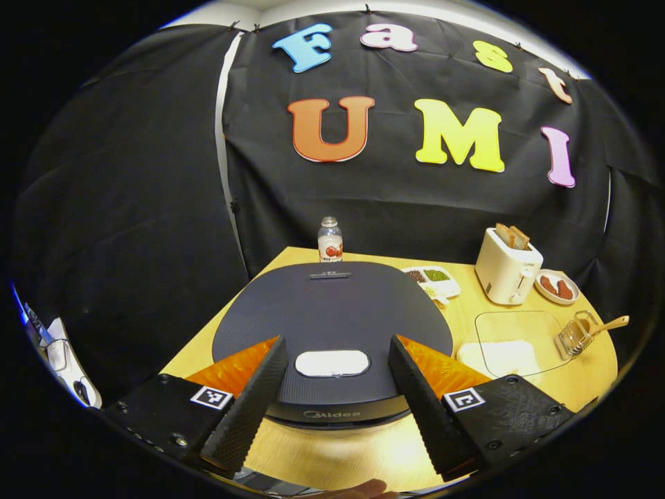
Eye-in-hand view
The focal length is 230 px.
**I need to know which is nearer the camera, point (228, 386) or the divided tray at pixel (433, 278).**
point (228, 386)

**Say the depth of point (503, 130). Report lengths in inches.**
roughly 21.1 inches

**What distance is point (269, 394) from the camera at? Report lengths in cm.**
roughly 9.6 centimeters

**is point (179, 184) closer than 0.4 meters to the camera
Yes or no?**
no

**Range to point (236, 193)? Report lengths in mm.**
roughly 846 millimeters

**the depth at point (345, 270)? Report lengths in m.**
roughly 0.279 meters

